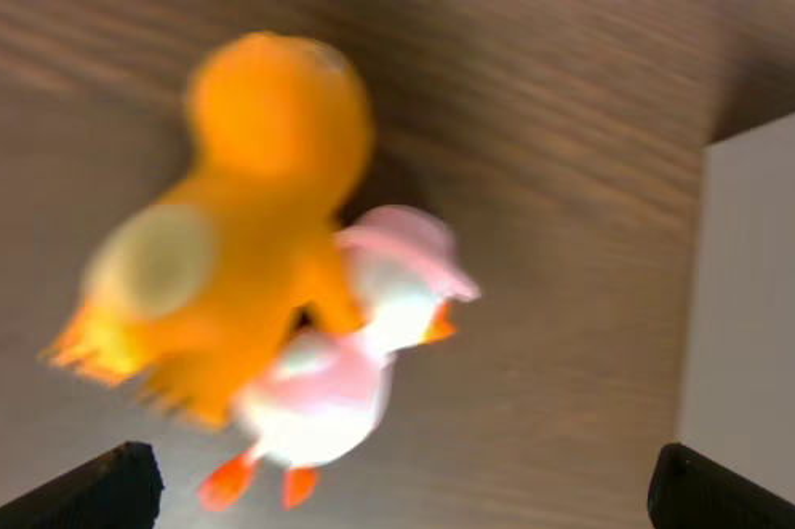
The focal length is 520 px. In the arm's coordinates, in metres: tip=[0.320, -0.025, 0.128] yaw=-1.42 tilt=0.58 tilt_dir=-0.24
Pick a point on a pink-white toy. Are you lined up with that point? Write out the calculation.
Pink-white toy: at (312, 405)
Going straight down, the gripper lands at: (332, 402)
Offset right in the picture ≈ -0.006 m
Offset up in the picture ≈ -0.001 m
Picture right, in the arm's axes = (cos(yaw), sin(yaw)) = (cos(-1.42), sin(-1.42)) = (0.150, -0.989)
Picture up, in the arm's axes = (-sin(yaw), cos(yaw)) = (0.989, 0.150)
Move = offset right · picture right + offset up · picture up = -0.006 · (0.150, -0.989) + (-0.001) · (0.989, 0.150) = (-0.002, 0.006) m
Goal = tip + move = (0.320, -0.025) + (-0.002, 0.006) = (0.318, -0.019) m
Length of the move = √((-0.002)² + 0.006²) = 0.006 m
Lined up (within 0.02 m)? 0.006 < 0.02, so yes
